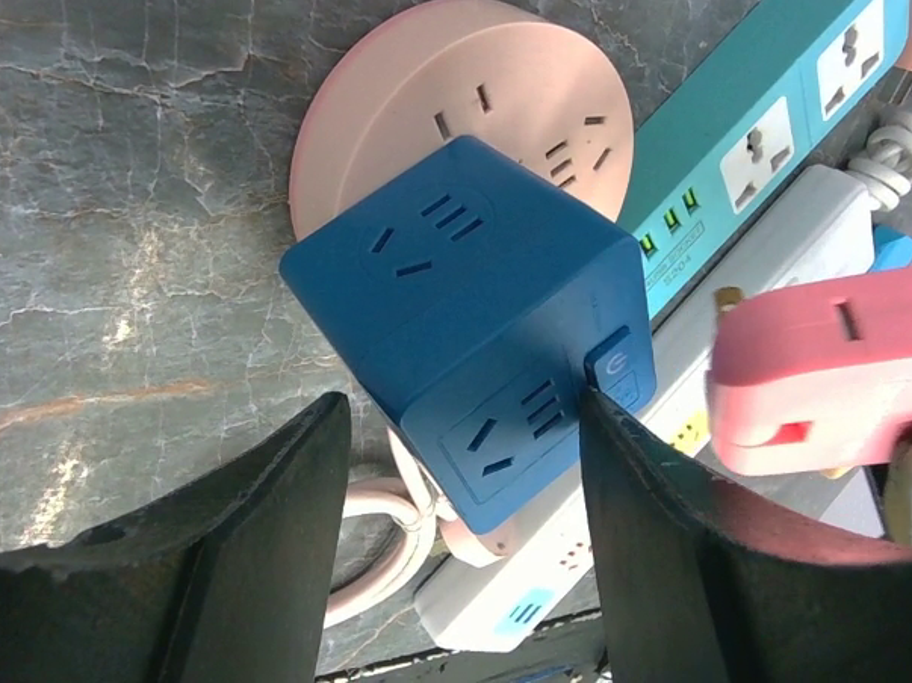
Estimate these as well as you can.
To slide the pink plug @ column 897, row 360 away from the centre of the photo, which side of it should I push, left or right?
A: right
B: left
B: left
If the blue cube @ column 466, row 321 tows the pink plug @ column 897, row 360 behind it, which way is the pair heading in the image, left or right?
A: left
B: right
A: left
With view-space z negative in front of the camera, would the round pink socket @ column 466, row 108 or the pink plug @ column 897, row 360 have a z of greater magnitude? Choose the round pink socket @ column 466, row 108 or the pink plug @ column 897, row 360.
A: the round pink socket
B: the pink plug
A: the round pink socket
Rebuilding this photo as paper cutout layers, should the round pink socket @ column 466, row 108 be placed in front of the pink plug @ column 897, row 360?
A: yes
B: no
B: no
